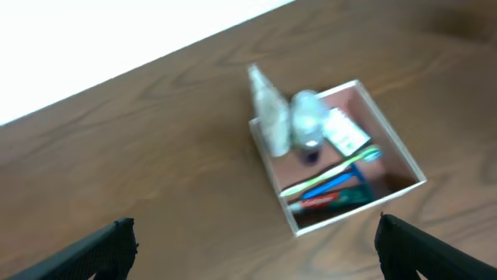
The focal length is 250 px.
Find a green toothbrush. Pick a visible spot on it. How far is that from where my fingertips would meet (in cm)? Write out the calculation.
Where the fingertips would meet: at (248, 230), depth ~ 9.5 cm
Green toothbrush: at (370, 154), depth ~ 42.9 cm
Forward = object depth - fingertip depth = 42.9 - 9.5 = 33.4 cm
Right of the fingertips ~ 20.5 cm
Down from the fingertips ~ -1.0 cm
Distance = sqrt(forward**2 + right**2 + down**2) = sqrt(33.4**2 + 20.5**2 + (-1.0)**2) = 39.2 cm
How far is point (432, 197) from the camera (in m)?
0.413
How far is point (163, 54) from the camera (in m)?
0.642
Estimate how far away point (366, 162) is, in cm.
45.3
